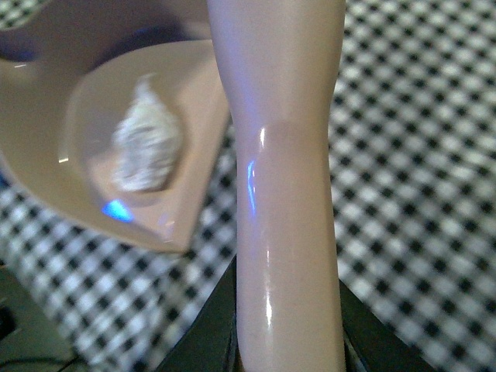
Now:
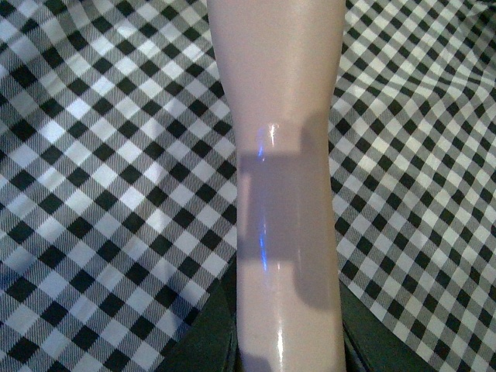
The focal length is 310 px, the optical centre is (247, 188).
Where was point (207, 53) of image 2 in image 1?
[371, 130]
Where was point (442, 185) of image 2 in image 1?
out of view
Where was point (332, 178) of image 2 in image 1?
[495, 238]
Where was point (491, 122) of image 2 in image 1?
out of view
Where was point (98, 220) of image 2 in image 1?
hidden
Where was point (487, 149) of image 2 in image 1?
out of view
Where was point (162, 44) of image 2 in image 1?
[335, 126]
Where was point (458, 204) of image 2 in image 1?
out of view
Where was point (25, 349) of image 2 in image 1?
hidden
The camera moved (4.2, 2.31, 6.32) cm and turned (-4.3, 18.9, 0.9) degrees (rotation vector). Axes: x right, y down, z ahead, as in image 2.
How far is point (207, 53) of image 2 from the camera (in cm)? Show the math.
Same point in image 1: (371, 130)
Lens distortion: small
With the camera's turn undone = (371, 130) rotated by (4.3, -18.9, -0.9) degrees = (263, 109)
Disparity in x = 263 - 207 = 56 px
Pixels from centre = 263 - 247 = 16 px
Depth = (focal length * move right - pixels from centre * move ahead) / disparity = (310 * 4.2 - 16 * 6.32) / 56 = (1302 - 101.12) / 56 = 1200.88 / 56 = 21.4 cm
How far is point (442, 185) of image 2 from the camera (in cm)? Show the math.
Same point in image 1: out of view, so can't triangulate
Depth ~ 23.1 cm
